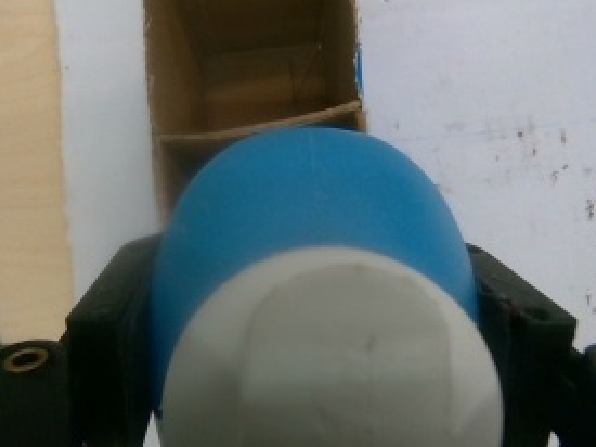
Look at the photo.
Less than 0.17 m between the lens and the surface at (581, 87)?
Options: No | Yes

No

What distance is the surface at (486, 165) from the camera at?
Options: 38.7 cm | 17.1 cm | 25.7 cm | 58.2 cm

38.7 cm

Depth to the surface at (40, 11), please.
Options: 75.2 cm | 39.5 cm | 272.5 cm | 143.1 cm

39.5 cm

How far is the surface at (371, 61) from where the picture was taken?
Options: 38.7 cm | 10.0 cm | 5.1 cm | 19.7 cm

38.7 cm

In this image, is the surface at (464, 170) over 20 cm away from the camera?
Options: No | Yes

Yes

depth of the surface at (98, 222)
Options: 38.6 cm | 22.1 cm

38.6 cm

